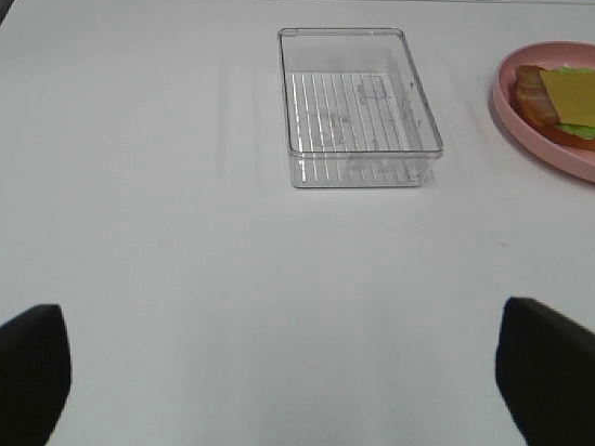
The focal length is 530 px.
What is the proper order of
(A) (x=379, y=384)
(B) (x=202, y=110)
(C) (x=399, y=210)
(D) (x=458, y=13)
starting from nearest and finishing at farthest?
(A) (x=379, y=384), (C) (x=399, y=210), (B) (x=202, y=110), (D) (x=458, y=13)

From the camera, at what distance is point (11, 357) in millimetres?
96

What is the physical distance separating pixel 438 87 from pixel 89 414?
45.6 cm

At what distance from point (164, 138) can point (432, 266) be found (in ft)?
0.896

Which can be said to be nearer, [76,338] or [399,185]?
[76,338]

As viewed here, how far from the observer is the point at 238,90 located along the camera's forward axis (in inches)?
21.95

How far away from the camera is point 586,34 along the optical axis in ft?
2.160

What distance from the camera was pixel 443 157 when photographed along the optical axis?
514 millimetres

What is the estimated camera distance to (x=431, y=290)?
42.1cm

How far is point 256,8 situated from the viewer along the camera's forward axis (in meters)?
0.656

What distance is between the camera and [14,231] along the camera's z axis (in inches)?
16.95

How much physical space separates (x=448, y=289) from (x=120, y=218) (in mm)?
271

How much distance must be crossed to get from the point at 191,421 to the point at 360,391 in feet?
0.369

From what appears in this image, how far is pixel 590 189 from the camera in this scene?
49.8 cm

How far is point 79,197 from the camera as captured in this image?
0.456 m

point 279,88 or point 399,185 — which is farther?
point 279,88

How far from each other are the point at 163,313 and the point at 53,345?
0.289 meters

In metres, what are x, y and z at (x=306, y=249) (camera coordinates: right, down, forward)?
(0.007, 0.022, 0.438)

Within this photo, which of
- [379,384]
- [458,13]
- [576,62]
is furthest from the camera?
[458,13]

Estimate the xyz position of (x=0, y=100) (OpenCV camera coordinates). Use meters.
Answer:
(-0.297, -0.123, 0.526)

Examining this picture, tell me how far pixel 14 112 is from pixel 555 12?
648 millimetres

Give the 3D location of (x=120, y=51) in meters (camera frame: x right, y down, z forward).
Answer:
(-0.197, -0.192, 0.586)

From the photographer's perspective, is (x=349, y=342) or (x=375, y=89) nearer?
(x=349, y=342)
